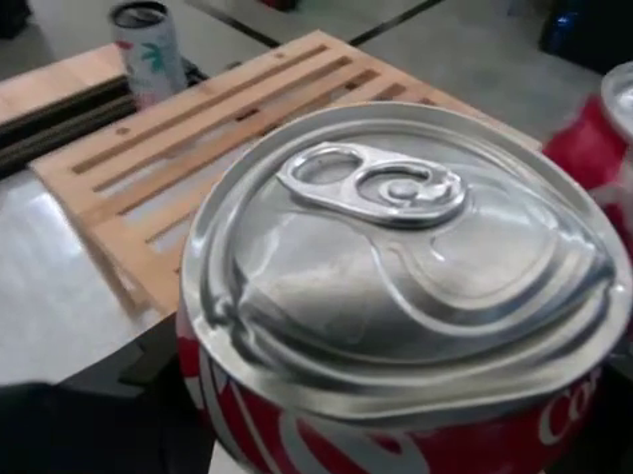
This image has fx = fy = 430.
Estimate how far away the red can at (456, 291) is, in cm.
7.0
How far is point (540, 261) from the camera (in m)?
0.069
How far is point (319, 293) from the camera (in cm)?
6.5
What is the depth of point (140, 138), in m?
0.280
